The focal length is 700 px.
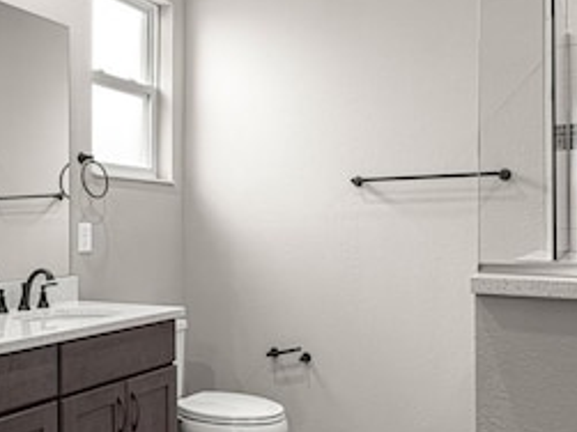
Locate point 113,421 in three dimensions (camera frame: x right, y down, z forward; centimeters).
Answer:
(-56, 65, 215)

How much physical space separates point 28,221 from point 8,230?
105 millimetres

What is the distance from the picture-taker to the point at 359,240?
3.13 meters

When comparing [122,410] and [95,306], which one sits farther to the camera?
[95,306]

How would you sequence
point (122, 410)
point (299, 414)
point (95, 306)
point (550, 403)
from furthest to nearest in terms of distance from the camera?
1. point (299, 414)
2. point (95, 306)
3. point (122, 410)
4. point (550, 403)

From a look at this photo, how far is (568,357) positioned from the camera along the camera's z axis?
1.30 meters

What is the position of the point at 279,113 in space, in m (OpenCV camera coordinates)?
(-0.06, -0.48, 3.30)

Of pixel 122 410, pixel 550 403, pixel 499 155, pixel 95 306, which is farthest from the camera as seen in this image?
pixel 95 306

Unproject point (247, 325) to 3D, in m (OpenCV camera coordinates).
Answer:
(-0.21, 0.52, 3.35)

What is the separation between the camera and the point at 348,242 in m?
3.15

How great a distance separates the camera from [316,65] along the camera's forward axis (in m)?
3.23

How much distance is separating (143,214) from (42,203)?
642mm

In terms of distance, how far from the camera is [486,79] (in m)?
1.68

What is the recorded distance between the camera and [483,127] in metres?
1.66

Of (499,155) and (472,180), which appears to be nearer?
(499,155)

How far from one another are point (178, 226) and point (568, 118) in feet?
7.19

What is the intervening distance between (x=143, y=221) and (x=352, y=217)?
95 centimetres

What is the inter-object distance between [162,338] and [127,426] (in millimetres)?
346

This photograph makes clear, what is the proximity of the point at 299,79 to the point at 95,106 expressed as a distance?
0.94 m

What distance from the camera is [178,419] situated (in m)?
2.68

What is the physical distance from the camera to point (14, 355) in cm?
179

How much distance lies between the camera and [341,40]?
3.18 meters
